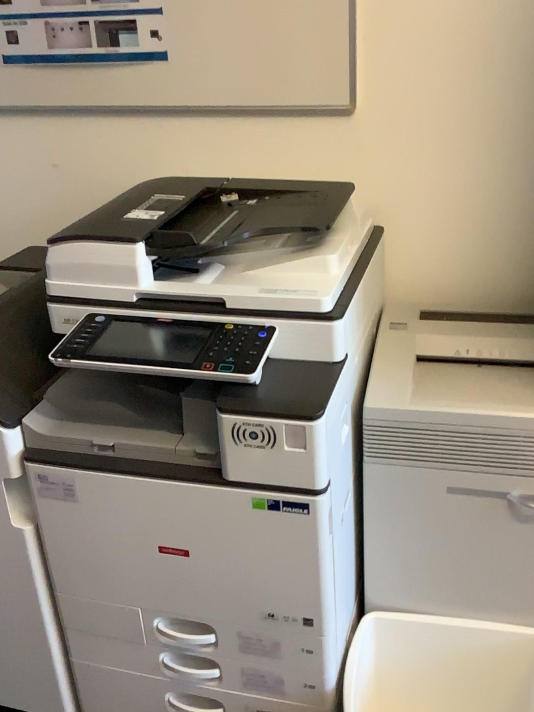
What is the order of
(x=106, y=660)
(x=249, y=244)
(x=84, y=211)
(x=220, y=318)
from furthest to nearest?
(x=84, y=211) > (x=106, y=660) > (x=249, y=244) > (x=220, y=318)

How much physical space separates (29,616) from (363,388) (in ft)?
2.82

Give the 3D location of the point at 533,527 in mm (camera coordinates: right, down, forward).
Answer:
(516, 333, 1517)

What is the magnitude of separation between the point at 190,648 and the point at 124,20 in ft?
4.40

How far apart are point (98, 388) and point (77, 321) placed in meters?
0.15

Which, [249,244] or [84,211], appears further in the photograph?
[84,211]

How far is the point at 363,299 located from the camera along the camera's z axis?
149 cm

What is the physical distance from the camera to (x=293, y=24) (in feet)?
5.34

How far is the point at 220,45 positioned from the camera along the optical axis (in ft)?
5.52

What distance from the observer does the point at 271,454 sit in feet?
4.30

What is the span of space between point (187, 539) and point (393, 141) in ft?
3.12

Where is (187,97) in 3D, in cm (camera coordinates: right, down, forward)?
(-18, -59, 176)

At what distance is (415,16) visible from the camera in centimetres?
157

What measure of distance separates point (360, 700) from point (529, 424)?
740mm

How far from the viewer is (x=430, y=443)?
1.48m

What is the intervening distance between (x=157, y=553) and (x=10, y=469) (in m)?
0.33

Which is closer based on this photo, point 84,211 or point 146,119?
point 146,119

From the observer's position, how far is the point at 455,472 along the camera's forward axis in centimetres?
150

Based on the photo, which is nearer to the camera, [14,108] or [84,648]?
[84,648]

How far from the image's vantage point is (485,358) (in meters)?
1.57

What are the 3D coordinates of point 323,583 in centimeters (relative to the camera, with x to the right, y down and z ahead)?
(11, 42, 148)

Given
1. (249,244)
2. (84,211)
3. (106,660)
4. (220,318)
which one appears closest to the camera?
(220,318)

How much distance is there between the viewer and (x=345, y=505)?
160 centimetres
